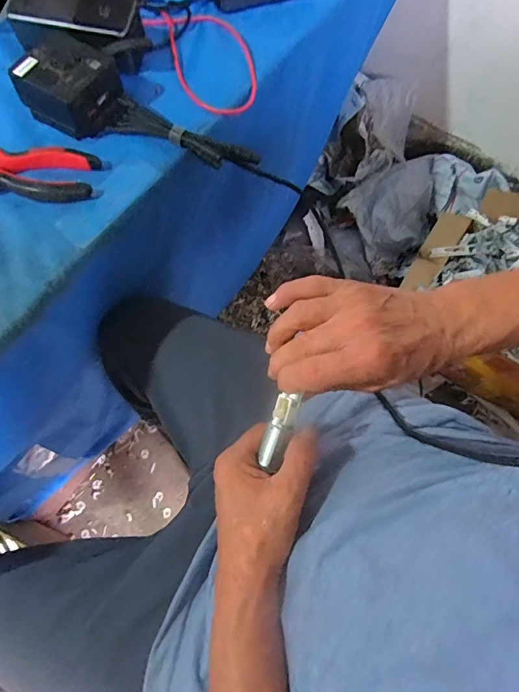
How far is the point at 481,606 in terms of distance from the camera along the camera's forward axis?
0.670 feet

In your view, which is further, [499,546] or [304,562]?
[304,562]

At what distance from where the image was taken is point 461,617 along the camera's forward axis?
20.8 cm

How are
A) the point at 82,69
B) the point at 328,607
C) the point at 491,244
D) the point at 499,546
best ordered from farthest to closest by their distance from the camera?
1. the point at 491,244
2. the point at 82,69
3. the point at 328,607
4. the point at 499,546

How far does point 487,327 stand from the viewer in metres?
0.295

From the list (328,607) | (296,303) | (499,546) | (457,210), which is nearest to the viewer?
(499,546)

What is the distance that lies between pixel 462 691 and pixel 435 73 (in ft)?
3.258

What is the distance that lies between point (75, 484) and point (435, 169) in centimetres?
103.2

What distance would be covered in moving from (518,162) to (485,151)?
6.9cm

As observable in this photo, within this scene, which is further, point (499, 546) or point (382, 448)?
point (382, 448)

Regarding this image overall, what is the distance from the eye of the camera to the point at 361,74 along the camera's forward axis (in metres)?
0.851

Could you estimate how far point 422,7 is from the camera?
2.530 feet

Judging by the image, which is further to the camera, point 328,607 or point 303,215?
point 303,215

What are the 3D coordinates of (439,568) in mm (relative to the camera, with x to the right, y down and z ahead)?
(99, 122, 231)

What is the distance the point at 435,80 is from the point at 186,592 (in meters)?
0.986

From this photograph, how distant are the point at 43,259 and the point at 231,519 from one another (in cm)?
28.3

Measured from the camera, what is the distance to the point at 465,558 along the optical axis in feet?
0.741

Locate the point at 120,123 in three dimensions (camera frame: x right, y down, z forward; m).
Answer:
(-0.143, -0.227, 0.438)

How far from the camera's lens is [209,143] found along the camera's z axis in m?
0.428

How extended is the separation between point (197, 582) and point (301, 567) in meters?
0.134

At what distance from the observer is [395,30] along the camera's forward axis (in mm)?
817

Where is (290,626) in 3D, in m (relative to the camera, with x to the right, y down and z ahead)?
(0.020, 0.180, 0.268)

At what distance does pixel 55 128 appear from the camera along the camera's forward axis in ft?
1.446
